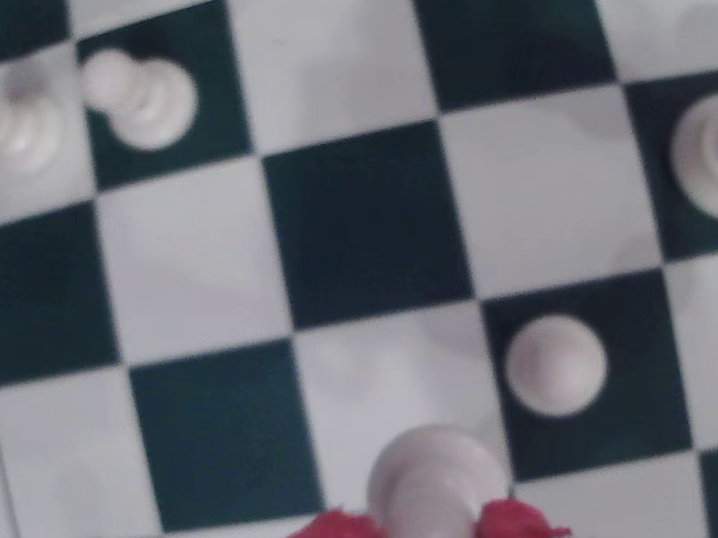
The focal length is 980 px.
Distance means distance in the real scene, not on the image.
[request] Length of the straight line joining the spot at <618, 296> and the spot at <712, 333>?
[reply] 2.1 centimeters
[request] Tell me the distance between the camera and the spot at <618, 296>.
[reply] 18.5 centimeters
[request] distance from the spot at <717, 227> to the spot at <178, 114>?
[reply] 11.1 centimeters
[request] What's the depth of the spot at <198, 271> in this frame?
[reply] 19.8 centimeters
